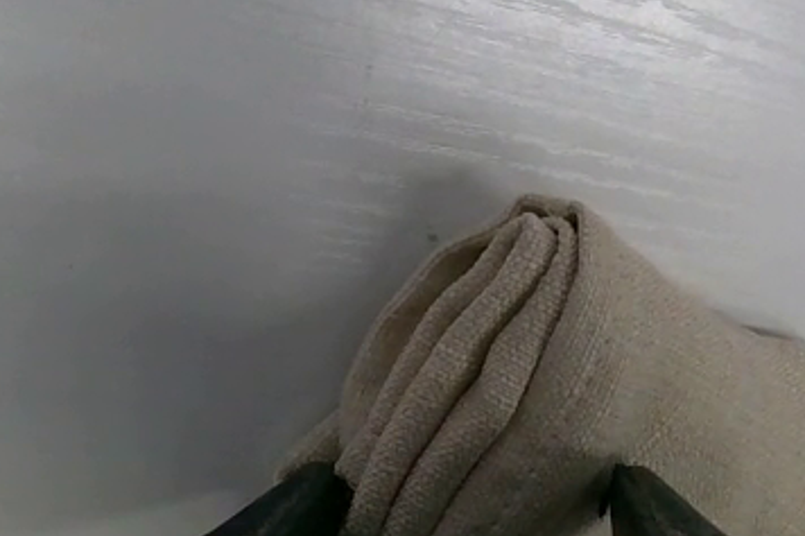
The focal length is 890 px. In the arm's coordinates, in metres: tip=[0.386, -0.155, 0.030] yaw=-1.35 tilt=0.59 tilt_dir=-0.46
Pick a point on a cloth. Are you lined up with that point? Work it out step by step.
Cloth: pixel (539, 358)
Going straight down, the gripper lands at: (478, 480)
Gap right in the picture ≈ 0.007 m
Gap up in the picture ≈ 0.025 m
Picture right, in the arm's axes = (cos(yaw), sin(yaw)) = (cos(-1.35), sin(-1.35)) = (0.219, -0.976)
Picture up, in the arm's axes = (-sin(yaw), cos(yaw)) = (0.976, 0.219)
Move = gap right × picture right + gap up × picture up = 0.007 × (0.219, -0.976) + 0.025 × (0.976, 0.219) = (0.026, -0.001) m
Goal = tip + move = (0.386, -0.155) + (0.026, -0.001) = (0.412, -0.156) m
Length of the move = √(0.026² + (-0.001)²) = 0.026 m
Lined up (within 0.02 m)? 0.026 ≥ 0.02, so no
